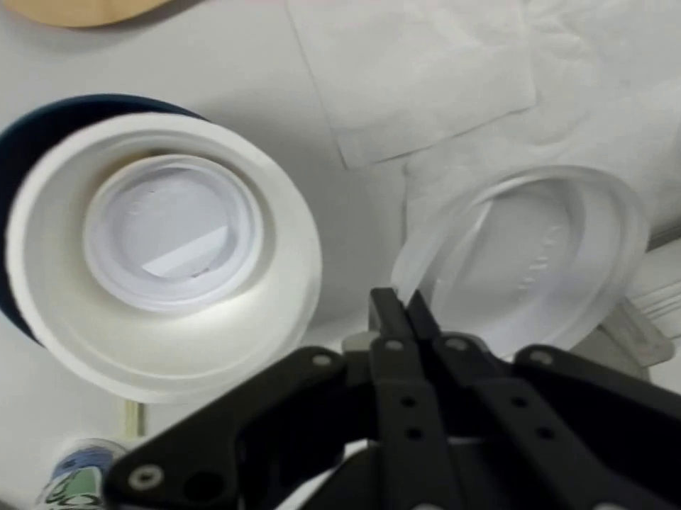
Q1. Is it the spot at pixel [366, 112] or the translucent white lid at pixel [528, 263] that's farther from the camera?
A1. Of the spot at pixel [366, 112] and the translucent white lid at pixel [528, 263], the more distant from the viewpoint is the spot at pixel [366, 112].

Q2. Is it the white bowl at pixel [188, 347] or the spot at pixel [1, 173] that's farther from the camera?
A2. Of the white bowl at pixel [188, 347] and the spot at pixel [1, 173], the more distant from the viewpoint is the white bowl at pixel [188, 347].

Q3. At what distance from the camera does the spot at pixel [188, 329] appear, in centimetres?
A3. The estimated depth of the spot at pixel [188, 329] from the camera is 30.0 centimetres.

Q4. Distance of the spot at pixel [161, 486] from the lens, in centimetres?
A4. The range from the camera to the spot at pixel [161, 486] is 8.2 centimetres.

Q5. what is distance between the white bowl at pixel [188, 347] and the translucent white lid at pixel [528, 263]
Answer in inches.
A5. The distance of the white bowl at pixel [188, 347] from the translucent white lid at pixel [528, 263] is about 7.6 inches.

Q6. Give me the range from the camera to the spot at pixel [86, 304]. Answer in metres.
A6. The z-distance from the camera to the spot at pixel [86, 304] is 0.277 metres.

